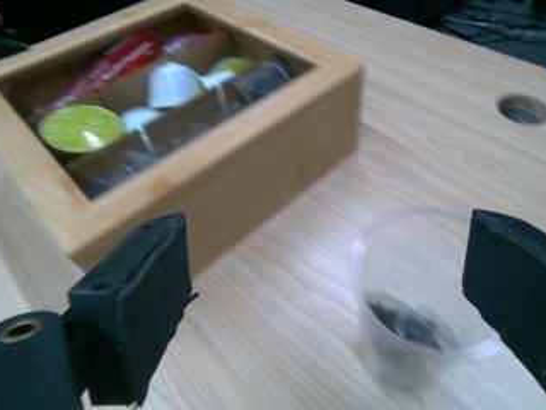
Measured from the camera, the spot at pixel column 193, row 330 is 24.5 centimetres away.
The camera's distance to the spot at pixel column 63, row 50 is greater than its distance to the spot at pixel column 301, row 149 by 5.9 centimetres.
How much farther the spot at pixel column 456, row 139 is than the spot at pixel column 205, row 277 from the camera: 6.4 centimetres.
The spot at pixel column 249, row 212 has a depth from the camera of 27.3 centimetres.
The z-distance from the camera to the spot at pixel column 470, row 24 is 170.3 centimetres.
